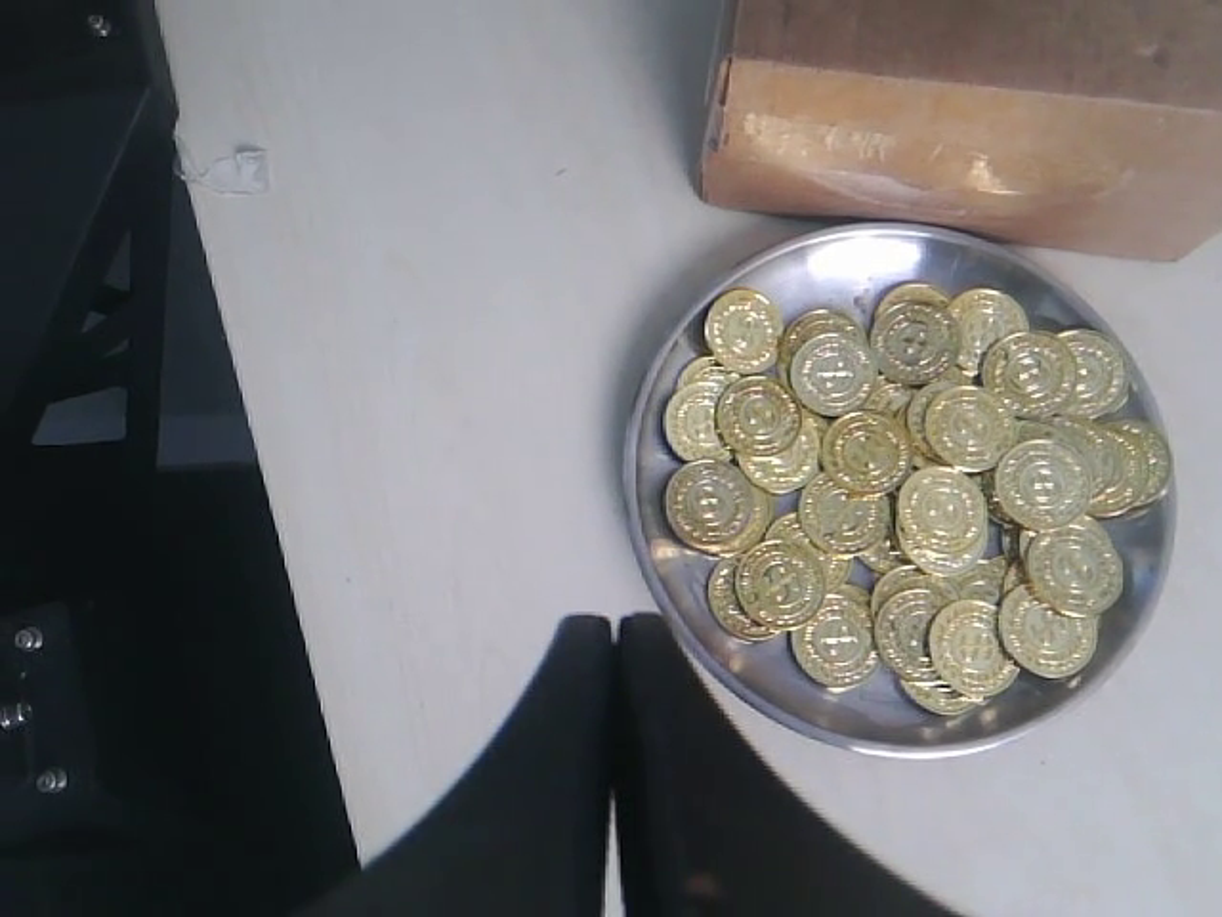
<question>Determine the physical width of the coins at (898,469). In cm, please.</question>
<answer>For the coins at (898,469), the width is 3.3 cm.</answer>
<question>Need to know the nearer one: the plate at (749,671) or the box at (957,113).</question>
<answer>Comparing the plate at (749,671) and the box at (957,113), the smaller distance from the camera belongs to the box.</answer>
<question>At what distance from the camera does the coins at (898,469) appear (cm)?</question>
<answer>The distance from the camera to the coins at (898,469) is 36.4 cm.</answer>
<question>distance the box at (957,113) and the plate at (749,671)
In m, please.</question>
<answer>The distance of the box at (957,113) from the plate at (749,671) is about 0.206 m.</answer>
